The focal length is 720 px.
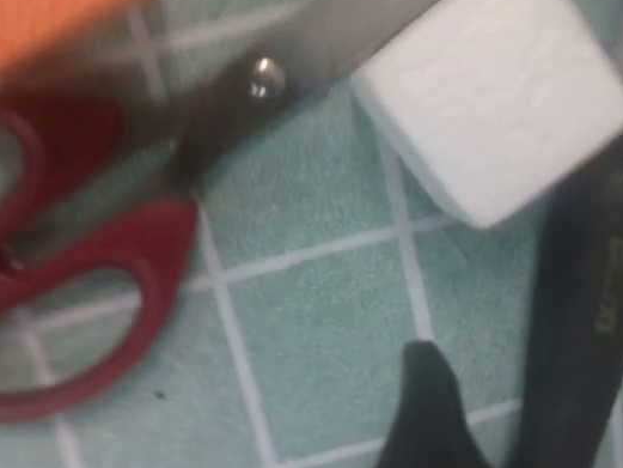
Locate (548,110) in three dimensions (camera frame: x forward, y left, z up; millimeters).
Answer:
(127, -41, 22)

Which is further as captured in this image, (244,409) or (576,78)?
(244,409)

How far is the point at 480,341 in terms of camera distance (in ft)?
0.544

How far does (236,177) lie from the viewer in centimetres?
14.6

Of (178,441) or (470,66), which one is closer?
(470,66)

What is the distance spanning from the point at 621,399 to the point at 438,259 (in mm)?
62

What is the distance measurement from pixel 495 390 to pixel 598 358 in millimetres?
26

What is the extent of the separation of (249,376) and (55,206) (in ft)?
0.179

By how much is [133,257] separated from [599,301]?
9.8 cm

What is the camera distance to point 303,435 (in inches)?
6.53

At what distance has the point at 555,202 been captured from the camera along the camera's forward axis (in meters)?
0.156

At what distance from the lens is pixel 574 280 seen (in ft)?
0.507

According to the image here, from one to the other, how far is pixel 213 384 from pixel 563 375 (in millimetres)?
77

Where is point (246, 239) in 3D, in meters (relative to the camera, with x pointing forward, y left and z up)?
(0.150, 0.014, -0.001)

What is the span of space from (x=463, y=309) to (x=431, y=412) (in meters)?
0.073

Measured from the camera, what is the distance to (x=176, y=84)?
0.140 metres

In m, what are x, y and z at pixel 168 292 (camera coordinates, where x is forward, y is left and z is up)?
(0.147, 0.029, -0.012)

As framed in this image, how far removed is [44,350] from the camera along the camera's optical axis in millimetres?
152

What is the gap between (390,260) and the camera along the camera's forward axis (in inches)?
6.15

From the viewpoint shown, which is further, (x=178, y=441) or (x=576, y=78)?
(x=178, y=441)

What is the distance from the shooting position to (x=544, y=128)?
0.128m
